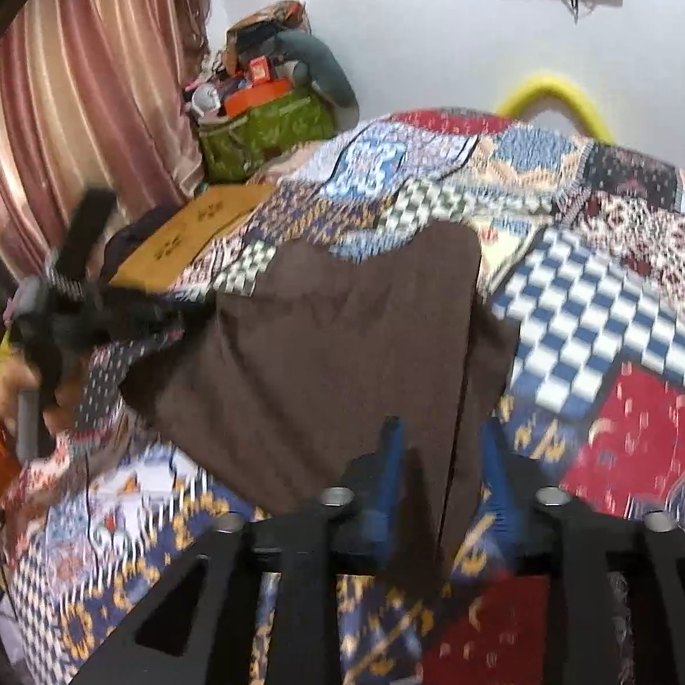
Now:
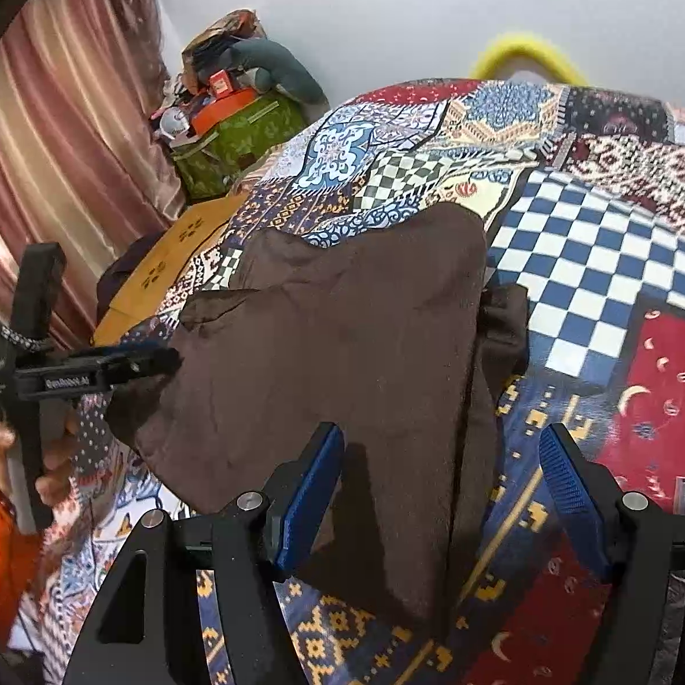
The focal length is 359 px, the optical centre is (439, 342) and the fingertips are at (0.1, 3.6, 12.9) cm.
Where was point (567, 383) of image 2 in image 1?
[549, 416]
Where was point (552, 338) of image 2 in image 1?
[542, 379]
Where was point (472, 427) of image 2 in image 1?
[463, 432]
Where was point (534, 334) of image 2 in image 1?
[528, 374]
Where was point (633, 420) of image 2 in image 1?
[598, 450]
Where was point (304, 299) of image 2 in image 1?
[323, 309]
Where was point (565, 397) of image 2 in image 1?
[546, 425]
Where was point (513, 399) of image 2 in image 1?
[506, 422]
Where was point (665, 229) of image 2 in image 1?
[651, 298]
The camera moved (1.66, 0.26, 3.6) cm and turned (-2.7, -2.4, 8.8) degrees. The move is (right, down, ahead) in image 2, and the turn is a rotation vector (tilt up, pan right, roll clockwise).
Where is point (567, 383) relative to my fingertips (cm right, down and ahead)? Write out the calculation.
Same point in image 1: (549, 416)
Lens distortion: small
With the camera's turn undone = (549, 416) rotated by (2.7, 2.4, -8.8) degrees = (574, 381)
Disparity in x = 574 - 567 = 7 px, too small to triangulate
Depth by eye: about 14.0 cm
Right of the camera: about 5.2 cm
Down from the camera: about 1.7 cm
Offset = (right, down, depth) - fingertips = (5.2, 1.7, 14.0) - (0.1, 3.6, 12.9) = (5.1, -1.9, 1.1) cm
If I closed now, would that point be between the fingertips? no
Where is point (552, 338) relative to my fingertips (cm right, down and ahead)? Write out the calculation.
Same point in image 1: (542, 379)
Lens distortion: small
With the camera's turn undone = (542, 379) rotated by (2.7, 2.4, -8.8) degrees = (561, 345)
Disparity in x = 561 - 552 = 9 px, too small to triangulate
Depth by eye: about 15.1 cm
Right of the camera: about 4.9 cm
Down from the camera: about -0.2 cm
Offset = (right, down, depth) - fingertips = (4.9, -0.2, 15.1) - (0.1, 3.6, 12.9) = (4.8, -3.8, 2.2) cm
If I closed now, would that point be between the fingertips? no
